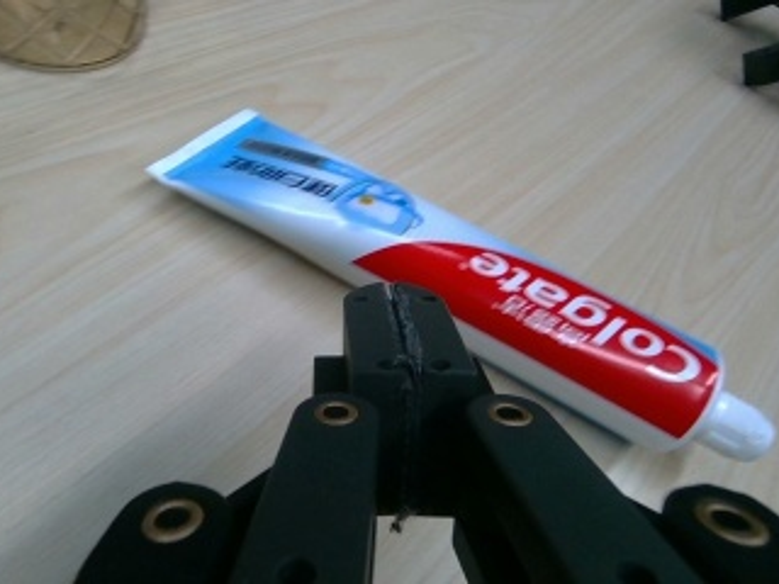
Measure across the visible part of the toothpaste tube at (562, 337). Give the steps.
True size ≈ 20.9 cm
Edge pixels: (189, 145), (769, 444)
Size in pixels = sqrt((769 - 189)^2 + (444 - 145)^2) = 653 px
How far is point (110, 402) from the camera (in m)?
0.145
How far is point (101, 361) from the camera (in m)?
0.151
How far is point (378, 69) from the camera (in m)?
0.260
